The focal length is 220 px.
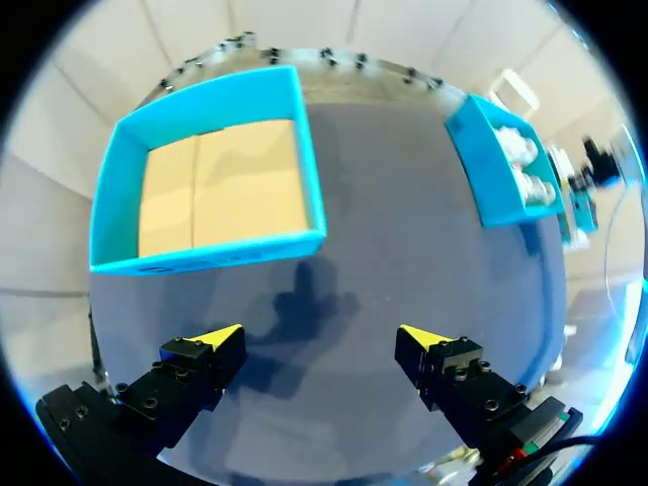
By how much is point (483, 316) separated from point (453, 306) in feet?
0.376

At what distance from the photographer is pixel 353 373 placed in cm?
33.7

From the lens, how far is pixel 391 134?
0.418 m

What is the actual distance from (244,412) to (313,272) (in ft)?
1.021

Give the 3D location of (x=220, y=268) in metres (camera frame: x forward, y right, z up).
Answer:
(0.340, -0.175, -0.035)

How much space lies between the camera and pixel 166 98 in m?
0.231

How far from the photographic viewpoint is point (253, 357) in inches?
12.76

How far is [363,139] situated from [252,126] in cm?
23.6

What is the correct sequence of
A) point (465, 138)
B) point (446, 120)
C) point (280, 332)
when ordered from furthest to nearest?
point (446, 120), point (465, 138), point (280, 332)

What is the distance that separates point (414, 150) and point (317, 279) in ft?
1.170

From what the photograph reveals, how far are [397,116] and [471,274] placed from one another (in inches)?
16.15

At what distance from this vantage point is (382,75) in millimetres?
1457

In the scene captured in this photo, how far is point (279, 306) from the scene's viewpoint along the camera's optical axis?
34.2 cm

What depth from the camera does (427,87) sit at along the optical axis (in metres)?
1.517

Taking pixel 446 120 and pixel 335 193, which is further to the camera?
pixel 446 120

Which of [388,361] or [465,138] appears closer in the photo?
[388,361]

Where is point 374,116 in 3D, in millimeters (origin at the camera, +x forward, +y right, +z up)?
(421, 121, 305)

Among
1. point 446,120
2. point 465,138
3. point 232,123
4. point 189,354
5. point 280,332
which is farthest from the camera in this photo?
point 446,120

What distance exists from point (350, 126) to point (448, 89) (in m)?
2.320

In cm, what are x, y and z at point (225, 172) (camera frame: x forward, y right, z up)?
(36.0, -18.3, 14.4)

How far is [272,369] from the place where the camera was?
12.78 inches

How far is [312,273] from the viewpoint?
0.356 meters
